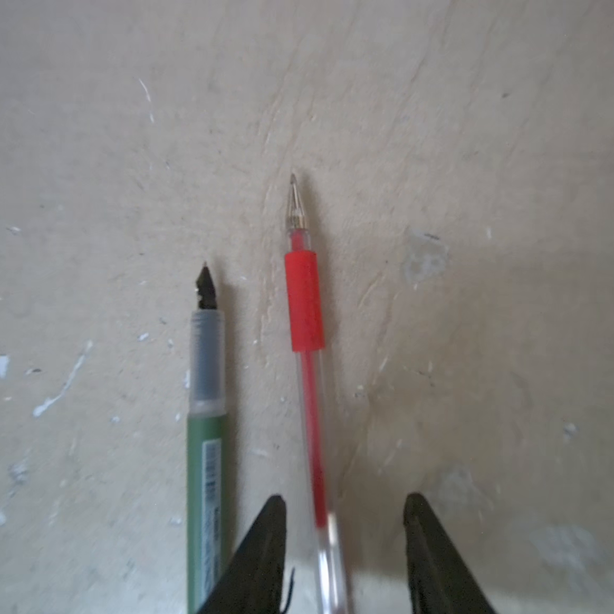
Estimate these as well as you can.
Operator: What is the projected distance from the fingertips to the dark green pen at (x=204, y=466) along the approach direction? (in millimeters)
Robot: 12
Operator: With a tolerance of 20 mm, is the gripper pointed at the dark green pen at (x=204, y=466)?
Robot: No
